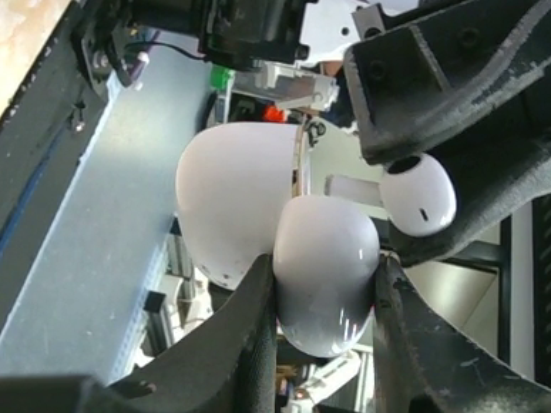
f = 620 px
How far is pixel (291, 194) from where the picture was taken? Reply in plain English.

As far as I can tell, pixel (291, 194) is 13.4 cm from the camera.

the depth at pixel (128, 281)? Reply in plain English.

The distance between the lens and pixel (128, 281) is 76.3 cm.

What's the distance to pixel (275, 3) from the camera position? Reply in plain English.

From the lens, pixel (275, 3) is about 47.9 cm away.

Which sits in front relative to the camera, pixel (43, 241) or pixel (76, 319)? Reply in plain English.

Of pixel (43, 241) and pixel (76, 319), the shallower in depth is pixel (43, 241).

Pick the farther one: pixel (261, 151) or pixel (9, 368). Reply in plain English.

Of the pair pixel (261, 151) and pixel (9, 368), the one farther out is pixel (9, 368).

